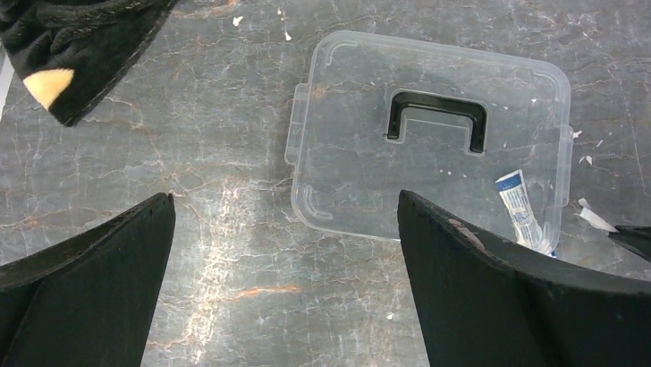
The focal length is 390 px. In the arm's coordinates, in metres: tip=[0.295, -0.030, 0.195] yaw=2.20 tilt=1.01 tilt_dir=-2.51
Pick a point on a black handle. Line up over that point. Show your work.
Black handle: at (405, 98)
Spot straight below the gripper: (286, 202)
Gap right in the picture: about 0.098 m
Gap up in the picture: about 0.083 m
Picture right, in the arm's axes = (cos(yaw), sin(yaw)) = (cos(2.20), sin(2.20)) = (-0.589, 0.808)
Picture up, in the arm's axes = (-sin(yaw), cos(yaw)) = (-0.808, -0.589)
Move = gap right * picture right + gap up * picture up = 0.098 * (-0.589, 0.808) + 0.083 * (-0.808, -0.589) = (-0.125, 0.030) m
Target = tip + move = (0.295, -0.030) + (-0.125, 0.030) = (0.170, 0.000) m
Distance to move = sqrt((-0.125)^2 + 0.030^2) = 0.129 m
Lined up before the move (within 0.02 m)? 0.129 >= 0.02, so no
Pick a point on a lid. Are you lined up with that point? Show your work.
Lid: at (477, 129)
Spot straight below the gripper: (286, 202)
Gap right in the picture: about 0.156 m
Gap up in the picture: about 0.057 m
Picture right, in the arm's axes = (cos(yaw), sin(yaw)) = (cos(2.20), sin(2.20)) = (-0.589, 0.808)
Picture up, in the arm's axes = (-sin(yaw), cos(yaw)) = (-0.808, -0.589)
Move = gap right * picture right + gap up * picture up = 0.156 * (-0.589, 0.808) + 0.057 * (-0.808, -0.589) = (-0.138, 0.092) m
Target = tip + move = (0.295, -0.030) + (-0.138, 0.092) = (0.157, 0.062) m
Distance to move = sqrt((-0.138)^2 + 0.092^2) = 0.166 m
Lined up (within 0.02 m)? 0.166 >= 0.02, so no
